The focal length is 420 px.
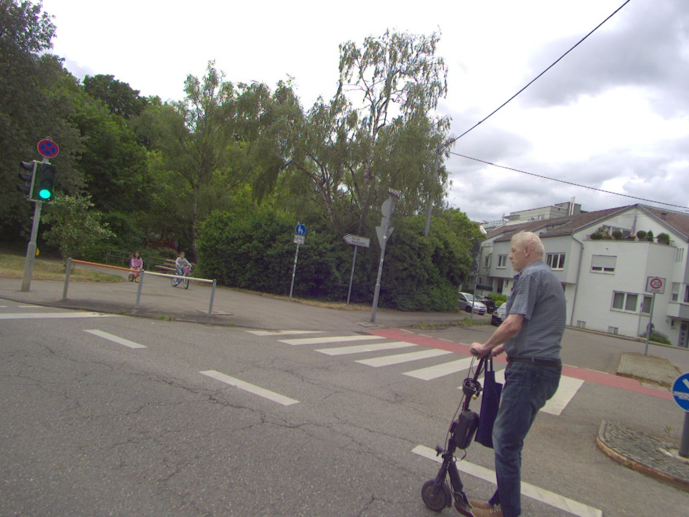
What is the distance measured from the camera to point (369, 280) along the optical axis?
20465 mm

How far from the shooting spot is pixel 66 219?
15943mm

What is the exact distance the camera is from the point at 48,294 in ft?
34.3

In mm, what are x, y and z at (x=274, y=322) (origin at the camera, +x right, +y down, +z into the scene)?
(-1830, 1629, 11274)

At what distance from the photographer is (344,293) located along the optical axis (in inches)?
784

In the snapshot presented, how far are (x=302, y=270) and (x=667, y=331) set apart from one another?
3012 cm

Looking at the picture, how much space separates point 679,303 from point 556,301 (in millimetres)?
37191

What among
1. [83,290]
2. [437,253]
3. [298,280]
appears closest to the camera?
[83,290]

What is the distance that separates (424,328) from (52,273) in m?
13.5

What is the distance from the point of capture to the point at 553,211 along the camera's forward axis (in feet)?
204

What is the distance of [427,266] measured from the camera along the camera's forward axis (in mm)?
22286

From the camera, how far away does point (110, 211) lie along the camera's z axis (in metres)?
28.5

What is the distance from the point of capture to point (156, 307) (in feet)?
34.9

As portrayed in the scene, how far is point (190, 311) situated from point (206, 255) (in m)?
11.0

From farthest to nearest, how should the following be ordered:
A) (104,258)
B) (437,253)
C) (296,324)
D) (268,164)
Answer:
(104,258)
(437,253)
(268,164)
(296,324)

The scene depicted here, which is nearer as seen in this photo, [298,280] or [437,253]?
[298,280]

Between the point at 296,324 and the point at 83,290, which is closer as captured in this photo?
the point at 296,324

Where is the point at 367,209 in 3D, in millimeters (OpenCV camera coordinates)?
(1096, -2183, 19593)

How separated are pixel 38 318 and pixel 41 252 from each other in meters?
28.8

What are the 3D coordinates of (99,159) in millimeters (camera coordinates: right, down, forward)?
(-15648, -6084, 28016)

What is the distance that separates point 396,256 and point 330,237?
3314 millimetres

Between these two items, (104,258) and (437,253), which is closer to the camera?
(437,253)

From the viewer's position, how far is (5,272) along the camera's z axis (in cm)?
1313
